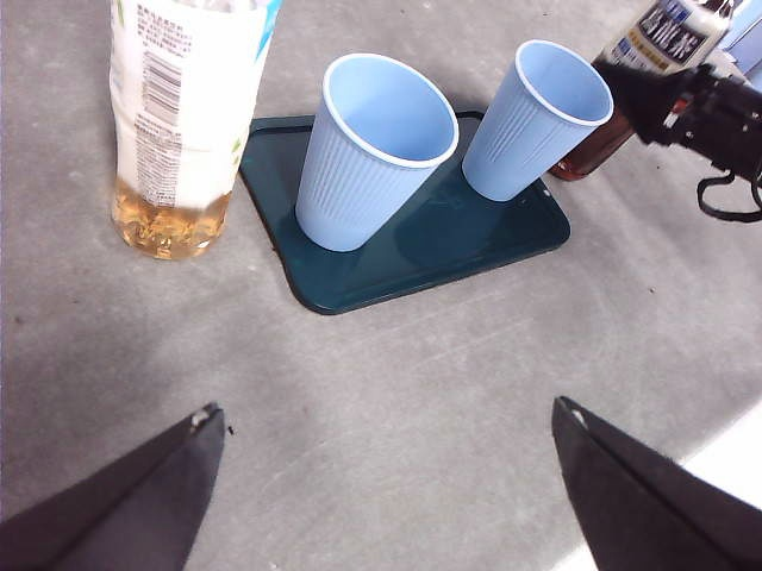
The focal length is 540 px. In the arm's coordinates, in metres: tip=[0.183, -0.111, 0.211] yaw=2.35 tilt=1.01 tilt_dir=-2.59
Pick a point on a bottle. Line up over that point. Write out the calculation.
Bottle: at (673, 35)
Spot straight below the gripper: (260, 556)
Gap right in the image: about 0.228 m
Gap up in the image: about 0.330 m
Image right, in the arm's axes = (cos(yaw), sin(yaw)) = (cos(2.35), sin(2.35)) = (-0.703, 0.711)
Image up, in the arm's axes = (-sin(yaw), cos(yaw)) = (-0.711, -0.703)
Move = gap right * image right + gap up * image up = 0.228 * (-0.703, 0.711) + 0.330 * (-0.711, -0.703) = (-0.395, -0.070) m
New position = tip + move = (0.183, -0.111) + (-0.395, -0.070) = (-0.212, -0.181) m
Length of the move = sqrt((-0.395)^2 + (-0.070)^2) = 0.401 m
Already lined up (within 0.02 m)? 0.401 >= 0.02, so no
